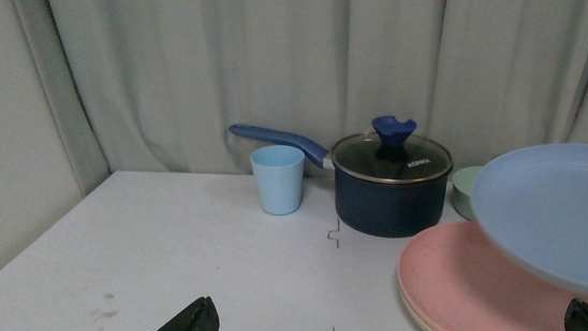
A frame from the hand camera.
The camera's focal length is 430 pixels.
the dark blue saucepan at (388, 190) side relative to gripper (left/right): Right
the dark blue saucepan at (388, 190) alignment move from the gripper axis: Right by 5 cm and down by 18 cm
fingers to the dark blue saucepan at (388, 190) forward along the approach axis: 40 cm
